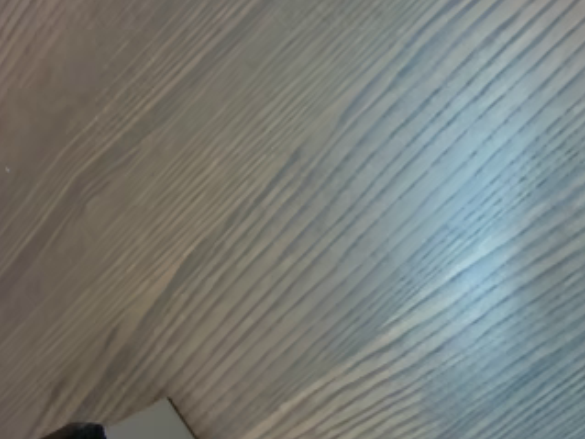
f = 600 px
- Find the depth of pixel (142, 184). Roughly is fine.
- 44 centimeters
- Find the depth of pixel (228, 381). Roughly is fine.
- 41 centimeters
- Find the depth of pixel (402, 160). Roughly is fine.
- 35 centimeters
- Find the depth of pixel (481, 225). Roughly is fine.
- 33 centimeters
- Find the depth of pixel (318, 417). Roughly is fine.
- 39 centimeters
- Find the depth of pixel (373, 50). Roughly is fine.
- 36 centimeters
